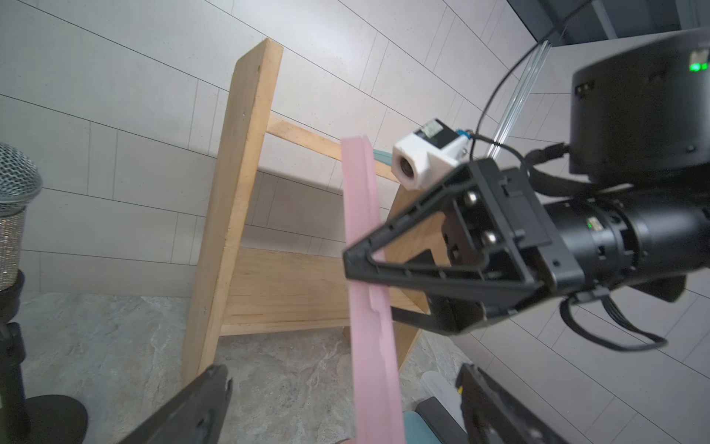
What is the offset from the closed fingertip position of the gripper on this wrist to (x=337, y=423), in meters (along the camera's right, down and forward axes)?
(-0.013, 0.265, 0.348)

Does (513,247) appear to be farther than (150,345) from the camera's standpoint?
No

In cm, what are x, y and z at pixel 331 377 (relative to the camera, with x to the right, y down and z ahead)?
(-2.8, 28.3, 52.3)

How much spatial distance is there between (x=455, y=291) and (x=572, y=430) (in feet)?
2.786

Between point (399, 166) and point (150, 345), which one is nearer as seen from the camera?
point (399, 166)

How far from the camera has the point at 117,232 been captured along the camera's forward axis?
0.509 meters

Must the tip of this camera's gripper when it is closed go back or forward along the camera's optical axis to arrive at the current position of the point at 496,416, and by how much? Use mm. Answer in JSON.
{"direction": "back", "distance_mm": 27}

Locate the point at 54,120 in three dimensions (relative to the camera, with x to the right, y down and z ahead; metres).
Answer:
(-0.484, -0.179, 0.415)

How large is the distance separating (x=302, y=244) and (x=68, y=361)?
0.476 metres

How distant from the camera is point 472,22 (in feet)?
2.119

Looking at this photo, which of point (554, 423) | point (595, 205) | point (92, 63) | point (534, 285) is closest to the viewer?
point (534, 285)

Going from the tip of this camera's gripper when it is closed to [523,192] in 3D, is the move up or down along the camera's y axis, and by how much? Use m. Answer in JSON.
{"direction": "up", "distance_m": 0.072}

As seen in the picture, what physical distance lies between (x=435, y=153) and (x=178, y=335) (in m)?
0.547

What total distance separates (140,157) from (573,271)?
641 mm

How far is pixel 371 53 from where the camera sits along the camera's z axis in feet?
1.882

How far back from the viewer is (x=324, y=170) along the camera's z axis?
2.134 feet

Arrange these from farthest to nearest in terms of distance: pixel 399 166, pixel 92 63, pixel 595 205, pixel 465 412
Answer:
pixel 92 63, pixel 399 166, pixel 595 205, pixel 465 412

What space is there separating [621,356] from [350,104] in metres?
0.847

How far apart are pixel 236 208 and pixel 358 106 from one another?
49.0 cm

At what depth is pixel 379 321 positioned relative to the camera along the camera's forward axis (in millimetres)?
145

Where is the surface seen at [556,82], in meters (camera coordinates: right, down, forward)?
(0.632, -0.423, 0.745)

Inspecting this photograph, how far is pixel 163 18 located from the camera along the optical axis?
0.418 meters

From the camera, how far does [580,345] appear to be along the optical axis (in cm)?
63.9

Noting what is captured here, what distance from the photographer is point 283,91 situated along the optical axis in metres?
0.533

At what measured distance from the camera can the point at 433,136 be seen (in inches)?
8.05

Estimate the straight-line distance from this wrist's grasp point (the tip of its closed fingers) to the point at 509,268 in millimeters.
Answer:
93

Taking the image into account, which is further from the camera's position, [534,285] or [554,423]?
[554,423]
